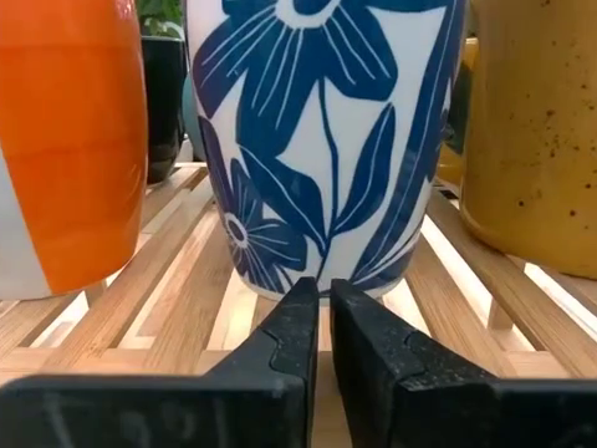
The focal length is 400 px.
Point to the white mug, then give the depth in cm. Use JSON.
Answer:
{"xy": [325, 138], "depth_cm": 11.3}

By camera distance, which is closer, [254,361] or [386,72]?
[254,361]

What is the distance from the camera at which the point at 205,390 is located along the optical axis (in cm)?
3.4

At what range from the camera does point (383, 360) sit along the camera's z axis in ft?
0.213

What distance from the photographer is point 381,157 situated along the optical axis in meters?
0.117

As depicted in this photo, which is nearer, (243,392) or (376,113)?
(243,392)

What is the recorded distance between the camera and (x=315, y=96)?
0.352 ft

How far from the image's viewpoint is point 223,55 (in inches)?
4.28

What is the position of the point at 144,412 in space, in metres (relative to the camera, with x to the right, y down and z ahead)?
(-0.013, 0.016, 0.034)

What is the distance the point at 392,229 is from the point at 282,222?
0.036 m

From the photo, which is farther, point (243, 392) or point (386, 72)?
point (386, 72)

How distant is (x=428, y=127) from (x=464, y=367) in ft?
0.249

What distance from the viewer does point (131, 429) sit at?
34 mm

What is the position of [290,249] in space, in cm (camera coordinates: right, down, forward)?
(-0.3, 0.8, 13.1)

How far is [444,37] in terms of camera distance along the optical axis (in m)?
0.108

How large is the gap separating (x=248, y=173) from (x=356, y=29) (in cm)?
5.0

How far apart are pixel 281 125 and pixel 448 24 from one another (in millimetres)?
51

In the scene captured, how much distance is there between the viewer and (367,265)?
5.35 inches
